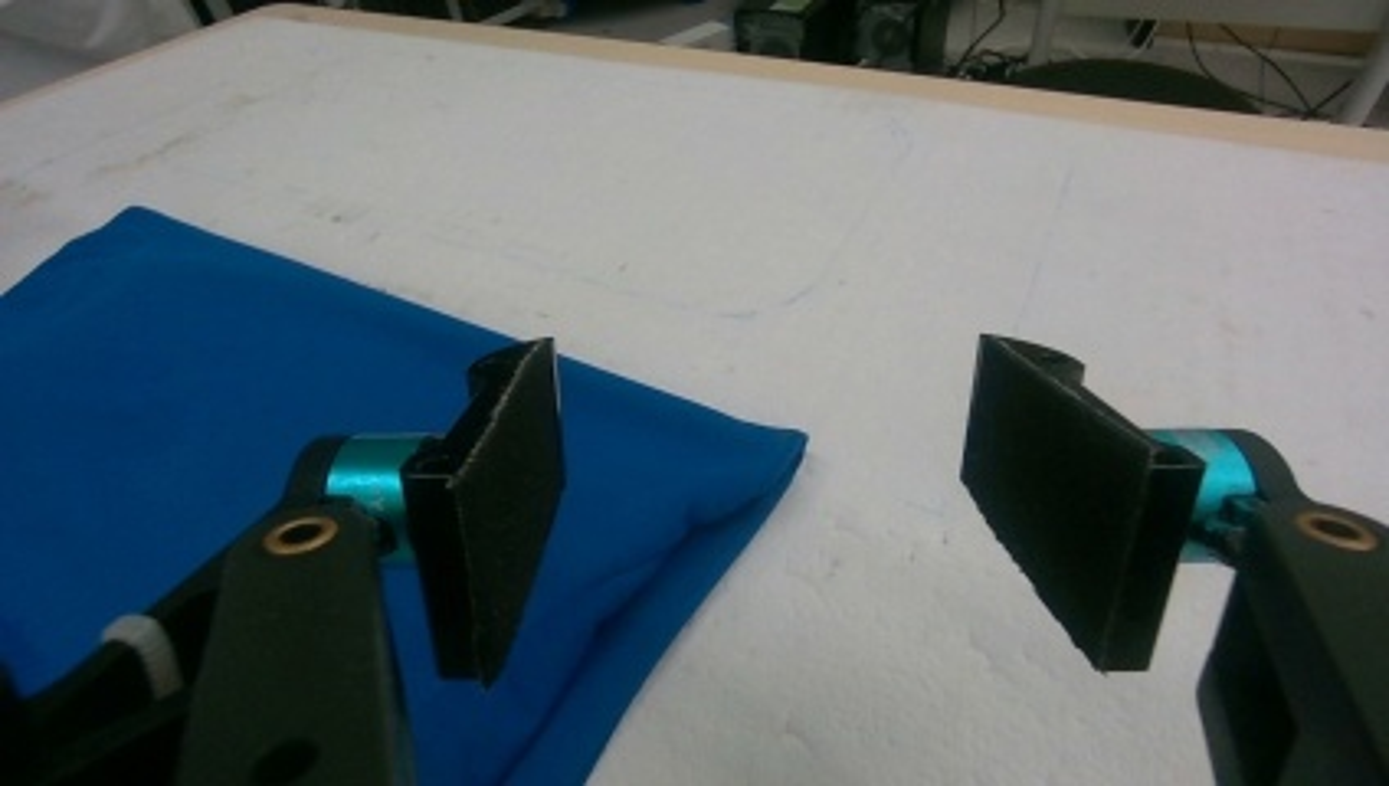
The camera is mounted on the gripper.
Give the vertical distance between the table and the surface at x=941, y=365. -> 0.0 centimeters
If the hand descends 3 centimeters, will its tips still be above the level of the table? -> yes
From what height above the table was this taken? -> 16.4 centimeters
